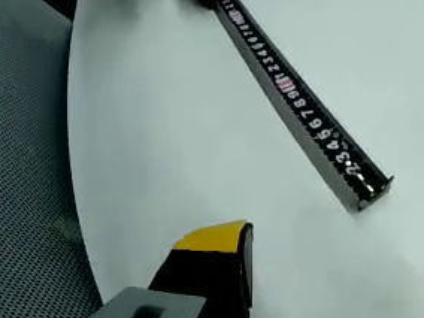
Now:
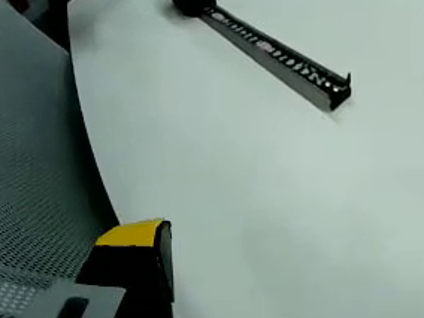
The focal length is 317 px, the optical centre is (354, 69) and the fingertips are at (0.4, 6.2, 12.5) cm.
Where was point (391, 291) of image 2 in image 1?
out of view
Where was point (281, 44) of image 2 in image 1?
[304, 82]
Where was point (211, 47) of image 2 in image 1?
[219, 53]
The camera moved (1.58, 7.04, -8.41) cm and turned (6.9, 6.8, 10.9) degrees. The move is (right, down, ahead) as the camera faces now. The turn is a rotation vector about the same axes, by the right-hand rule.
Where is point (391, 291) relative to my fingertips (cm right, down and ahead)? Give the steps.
Match in image 1: out of view, so can't triangulate
Estimated depth ≈ 15.2 cm
Right of the camera ≈ 2.2 cm
Down from the camera ≈ 13.0 cm
From the fingertips = (right, down, depth) − fingertips = (2.2, 13.0, 15.2) − (0.4, 6.2, 12.5) = (1.8, 6.8, 2.7) cm
Between the fingers? no
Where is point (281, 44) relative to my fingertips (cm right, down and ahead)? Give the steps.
Match in image 1: (304, 82)
Lens distortion: small
Corrected for the turn = (304, 82) rotated by (-6.9, -6.8, -10.9) degrees = (271, 135)
Shift in y = 135 − 44 = 91 px
Pixels from centre = 135 − 69 = 66 px
Depth = (focal length × move down − pixels from centre × move ahead) ÷ shift = (317 × 7.04 − 66 × (-8.41)) ÷ 91 = (2231.68 − (-555.06)) ÷ 91 = 2786.74 ÷ 91 = 30.6 cm
Right of the camera ≈ -7.2 cm
Down from the camera ≈ -2.5 cm
From the fingertips = (right, down, depth) − fingertips = (-7.2, -2.5, 30.6) − (0.4, 6.2, 12.5) = (-7.6, -8.7, 18.1) cm
Between the fingers? no
